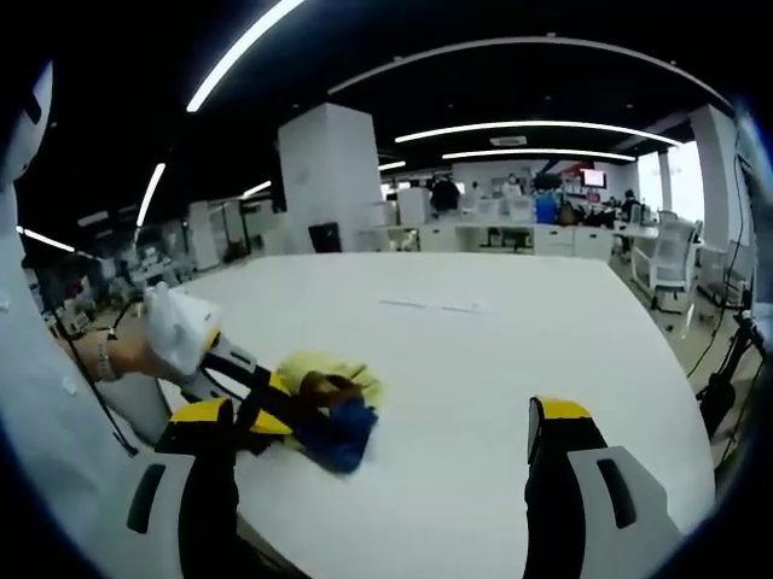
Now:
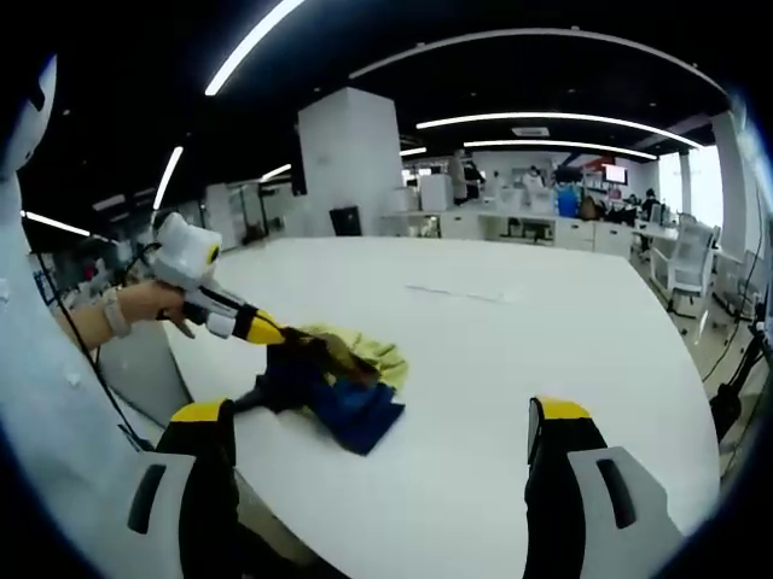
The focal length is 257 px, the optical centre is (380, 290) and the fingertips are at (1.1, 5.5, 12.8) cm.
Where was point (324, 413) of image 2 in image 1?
[305, 435]
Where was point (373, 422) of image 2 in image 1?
[355, 441]
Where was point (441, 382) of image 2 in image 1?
[418, 399]
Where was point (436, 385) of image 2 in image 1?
[413, 402]
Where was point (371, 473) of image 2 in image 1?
[357, 490]
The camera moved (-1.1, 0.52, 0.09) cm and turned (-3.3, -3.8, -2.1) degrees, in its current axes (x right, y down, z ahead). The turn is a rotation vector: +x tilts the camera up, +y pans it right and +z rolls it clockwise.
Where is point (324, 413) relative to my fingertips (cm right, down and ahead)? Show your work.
In image 1: (305, 435)
Lens distortion: too large to triangulate
Depth by eye ≈ 26.0 cm
Right of the camera ≈ -6.3 cm
Down from the camera ≈ 13.9 cm
Offset = (right, down, depth) - fingertips = (-6.3, 13.9, 26.0) - (1.1, 5.5, 12.8) = (-7.4, 8.4, 13.2) cm
If I closed now, would that point be between the fingertips? no
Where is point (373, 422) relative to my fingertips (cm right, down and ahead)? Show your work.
In image 1: (355, 441)
Lens distortion: too large to triangulate
Depth by eye ≈ 26.7 cm
Right of the camera ≈ -0.8 cm
Down from the camera ≈ 15.2 cm
Offset = (right, down, depth) - fingertips = (-0.8, 15.2, 26.7) - (1.1, 5.5, 12.8) = (-1.9, 9.7, 13.9) cm
If I closed now, would that point be between the fingertips? no
